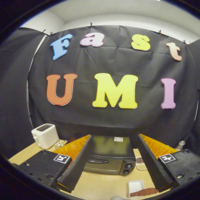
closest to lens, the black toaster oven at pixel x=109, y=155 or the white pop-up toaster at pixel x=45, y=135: The black toaster oven
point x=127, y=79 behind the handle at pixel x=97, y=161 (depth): 40.5 cm
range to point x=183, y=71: 52.1 cm
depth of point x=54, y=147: 53.8 cm
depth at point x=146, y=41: 59.9 cm
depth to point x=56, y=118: 74.0 cm
